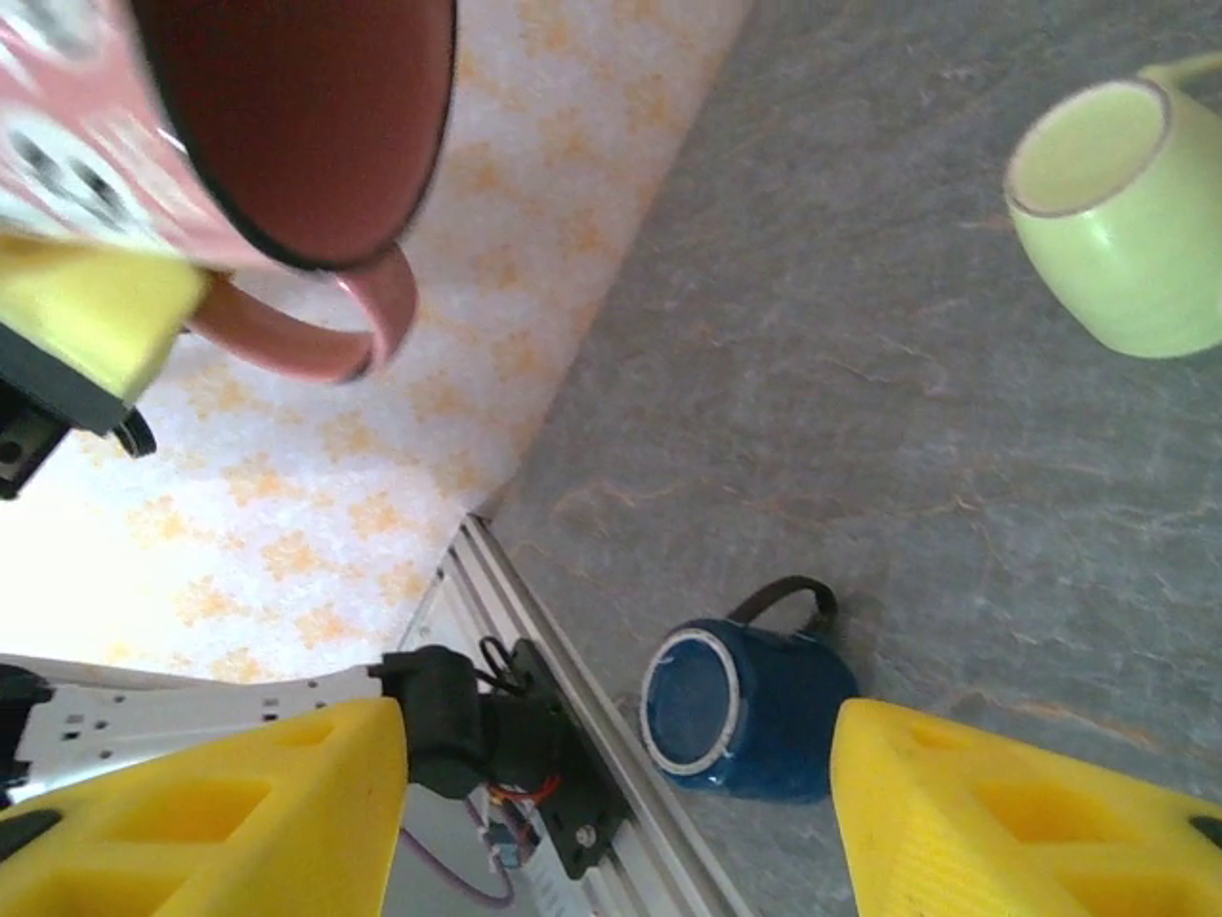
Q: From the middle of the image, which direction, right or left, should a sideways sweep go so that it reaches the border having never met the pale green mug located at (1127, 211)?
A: Left.
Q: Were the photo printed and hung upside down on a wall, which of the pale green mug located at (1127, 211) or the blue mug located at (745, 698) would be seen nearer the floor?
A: The pale green mug.
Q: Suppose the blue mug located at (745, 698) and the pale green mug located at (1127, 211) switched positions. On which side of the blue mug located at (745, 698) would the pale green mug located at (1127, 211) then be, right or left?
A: Left.
